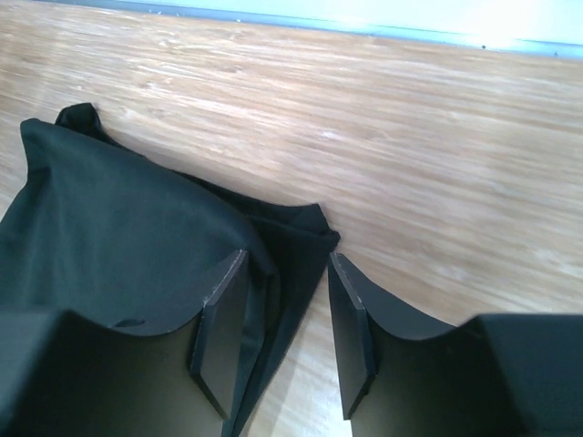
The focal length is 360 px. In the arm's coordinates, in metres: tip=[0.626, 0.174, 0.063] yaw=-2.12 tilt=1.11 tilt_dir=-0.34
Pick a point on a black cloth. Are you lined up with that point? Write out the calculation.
Black cloth: at (107, 231)
Going straight down, the gripper lands at: (310, 265)
Offset right in the picture ≈ -0.128 m
Offset up in the picture ≈ 0.022 m
Picture right, in the arm's axes = (cos(yaw), sin(yaw)) = (cos(-2.12), sin(-2.12)) = (-0.522, -0.853)
Picture up, in the arm's axes = (-sin(yaw), cos(yaw)) = (0.853, -0.522)
Move = offset right * picture right + offset up * picture up = -0.128 * (-0.522, -0.853) + 0.022 * (0.853, -0.522) = (0.086, 0.098) m
Goal = tip + move = (0.626, 0.174) + (0.086, 0.098) = (0.712, 0.272) m
Distance to move = sqrt(0.086^2 + 0.098^2) = 0.130 m
Lined up (within 0.02 m)? 0.130 >= 0.02, so no
